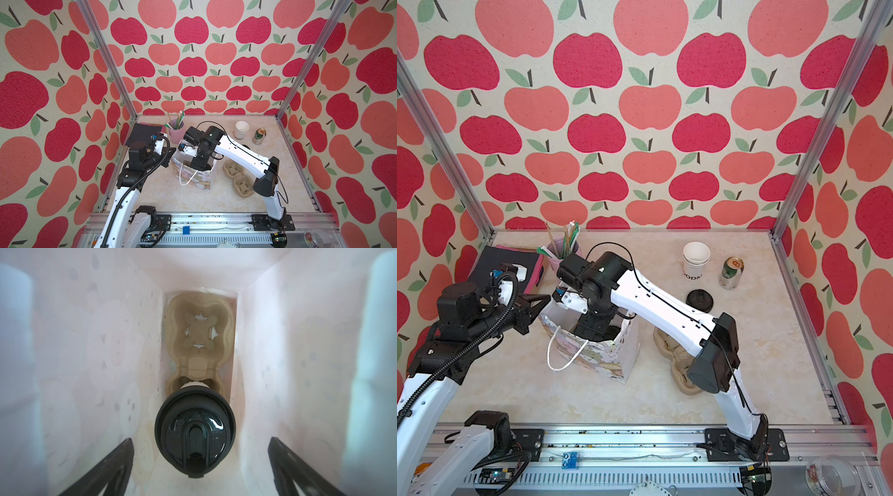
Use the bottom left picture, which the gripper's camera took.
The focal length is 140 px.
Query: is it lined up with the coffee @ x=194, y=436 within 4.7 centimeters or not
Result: yes
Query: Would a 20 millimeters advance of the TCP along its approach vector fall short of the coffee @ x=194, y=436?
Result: yes
